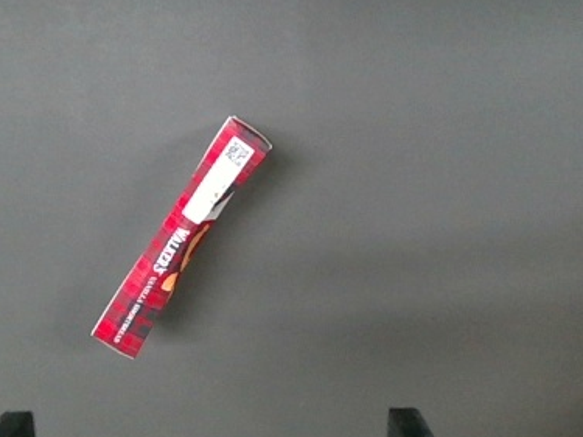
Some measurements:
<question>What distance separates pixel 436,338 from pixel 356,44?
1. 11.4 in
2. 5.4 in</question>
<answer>1</answer>
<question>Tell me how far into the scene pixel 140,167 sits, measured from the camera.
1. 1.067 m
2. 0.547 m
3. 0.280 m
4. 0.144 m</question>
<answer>2</answer>
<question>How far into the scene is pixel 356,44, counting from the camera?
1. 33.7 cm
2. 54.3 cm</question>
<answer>2</answer>
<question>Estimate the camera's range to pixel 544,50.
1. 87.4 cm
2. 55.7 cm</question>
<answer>2</answer>
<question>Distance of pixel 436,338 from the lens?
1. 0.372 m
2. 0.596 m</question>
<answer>2</answer>
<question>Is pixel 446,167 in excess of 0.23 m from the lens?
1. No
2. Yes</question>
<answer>2</answer>
